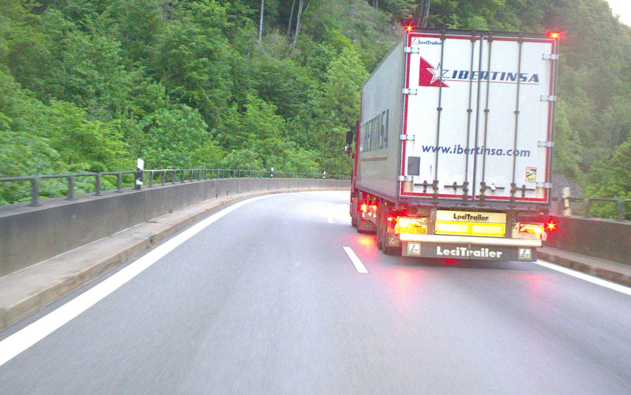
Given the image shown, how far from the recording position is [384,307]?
1375 cm

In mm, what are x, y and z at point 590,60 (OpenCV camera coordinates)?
(4344, -2141, 18643)

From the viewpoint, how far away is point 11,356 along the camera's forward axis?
9.51 metres

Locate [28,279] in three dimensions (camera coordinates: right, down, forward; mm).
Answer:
(-3344, 942, 13734)

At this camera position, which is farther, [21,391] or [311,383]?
[311,383]

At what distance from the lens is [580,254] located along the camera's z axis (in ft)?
78.8

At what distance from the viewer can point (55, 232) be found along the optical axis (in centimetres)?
1564

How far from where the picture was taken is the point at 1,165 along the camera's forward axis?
23.9 meters

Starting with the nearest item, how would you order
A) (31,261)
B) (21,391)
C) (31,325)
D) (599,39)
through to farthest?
(21,391), (31,325), (31,261), (599,39)

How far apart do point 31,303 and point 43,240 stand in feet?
11.1

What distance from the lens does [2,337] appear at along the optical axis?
1038 centimetres

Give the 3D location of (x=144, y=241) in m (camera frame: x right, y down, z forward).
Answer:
(-2.95, 0.75, 20.35)

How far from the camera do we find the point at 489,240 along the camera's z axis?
62.1ft

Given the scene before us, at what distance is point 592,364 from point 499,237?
30.0ft

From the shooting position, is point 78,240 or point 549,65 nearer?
point 78,240

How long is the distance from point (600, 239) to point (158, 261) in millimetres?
8776

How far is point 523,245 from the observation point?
18785 millimetres

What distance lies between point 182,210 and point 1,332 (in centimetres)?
2097

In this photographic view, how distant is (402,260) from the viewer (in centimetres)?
2166

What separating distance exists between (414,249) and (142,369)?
12549 mm

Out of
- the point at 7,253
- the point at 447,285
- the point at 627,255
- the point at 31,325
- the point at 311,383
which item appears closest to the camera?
the point at 311,383

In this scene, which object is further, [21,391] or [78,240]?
[78,240]

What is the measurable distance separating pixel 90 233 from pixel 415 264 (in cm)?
572
